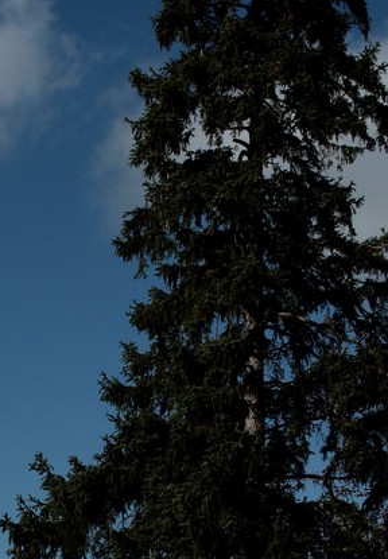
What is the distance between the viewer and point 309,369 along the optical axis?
2156 centimetres

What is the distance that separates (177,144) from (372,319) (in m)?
4.50

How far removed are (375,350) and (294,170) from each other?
404 centimetres

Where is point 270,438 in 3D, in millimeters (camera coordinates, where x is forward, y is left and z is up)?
(21669, -1181, -2463)

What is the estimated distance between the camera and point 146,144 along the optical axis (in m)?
24.2

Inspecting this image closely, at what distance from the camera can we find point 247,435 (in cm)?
2082

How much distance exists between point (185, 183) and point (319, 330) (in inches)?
127

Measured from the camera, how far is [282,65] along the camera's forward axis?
23566 millimetres

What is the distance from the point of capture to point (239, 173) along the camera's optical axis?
75.6 ft

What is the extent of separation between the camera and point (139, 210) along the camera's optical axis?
77.9ft

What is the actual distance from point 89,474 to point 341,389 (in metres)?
4.21

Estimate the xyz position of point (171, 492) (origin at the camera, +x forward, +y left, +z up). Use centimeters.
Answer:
(2090, 33, -320)

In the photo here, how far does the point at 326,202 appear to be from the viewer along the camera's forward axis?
2292 cm

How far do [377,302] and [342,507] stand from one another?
4010 mm

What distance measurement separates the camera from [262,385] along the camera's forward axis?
72.9 ft

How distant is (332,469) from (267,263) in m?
3.53

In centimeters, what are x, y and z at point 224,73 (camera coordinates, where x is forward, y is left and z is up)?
(2357, -49, 339)

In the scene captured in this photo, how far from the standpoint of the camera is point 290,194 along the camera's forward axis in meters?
23.1
